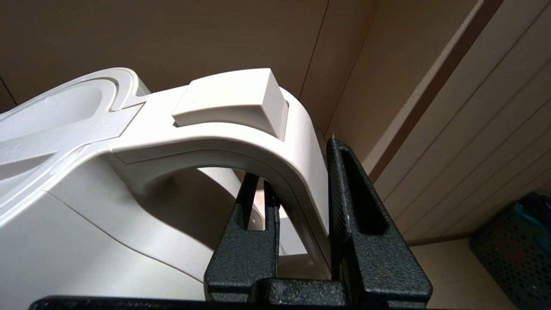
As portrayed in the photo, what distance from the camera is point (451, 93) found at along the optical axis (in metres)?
0.53

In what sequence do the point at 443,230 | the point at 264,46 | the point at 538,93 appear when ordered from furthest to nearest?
the point at 443,230, the point at 538,93, the point at 264,46

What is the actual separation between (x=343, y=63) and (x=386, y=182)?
1.619ft

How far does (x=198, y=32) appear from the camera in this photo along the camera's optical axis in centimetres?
33.7

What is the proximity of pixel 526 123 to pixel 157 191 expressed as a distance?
861 millimetres

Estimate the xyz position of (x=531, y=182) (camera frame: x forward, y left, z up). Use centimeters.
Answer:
(98.8, -92.0, -9.8)

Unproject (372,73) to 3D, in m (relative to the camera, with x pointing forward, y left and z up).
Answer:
(0.339, -0.117, 0.101)

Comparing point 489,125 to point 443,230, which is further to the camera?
point 443,230

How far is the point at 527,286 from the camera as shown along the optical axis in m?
1.08

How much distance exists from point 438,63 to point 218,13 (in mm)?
243

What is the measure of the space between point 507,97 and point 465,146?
0.18 metres

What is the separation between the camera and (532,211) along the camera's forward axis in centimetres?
102.7

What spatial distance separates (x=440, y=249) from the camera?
128.0 cm

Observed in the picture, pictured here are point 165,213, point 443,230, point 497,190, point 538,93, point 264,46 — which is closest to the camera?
point 165,213

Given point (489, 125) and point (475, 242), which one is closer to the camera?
point (489, 125)

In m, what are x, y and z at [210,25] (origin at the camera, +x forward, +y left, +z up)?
(0.333, 0.080, 0.157)

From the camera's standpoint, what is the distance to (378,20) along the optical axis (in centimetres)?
32.6

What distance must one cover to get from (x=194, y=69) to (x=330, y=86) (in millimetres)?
203

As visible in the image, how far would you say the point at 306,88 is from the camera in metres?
0.43

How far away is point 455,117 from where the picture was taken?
60.3 cm

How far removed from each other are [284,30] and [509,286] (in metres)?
1.44

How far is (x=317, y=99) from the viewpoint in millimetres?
449

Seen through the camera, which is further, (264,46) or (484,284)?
(484,284)
